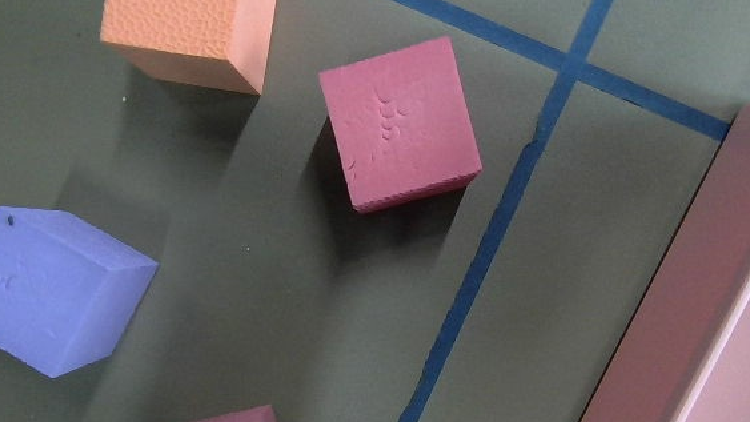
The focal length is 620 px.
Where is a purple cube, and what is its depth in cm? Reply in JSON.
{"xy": [52, 288], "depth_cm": 28.4}
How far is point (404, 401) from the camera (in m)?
0.34
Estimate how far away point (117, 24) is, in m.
0.27
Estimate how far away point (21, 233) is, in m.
0.28
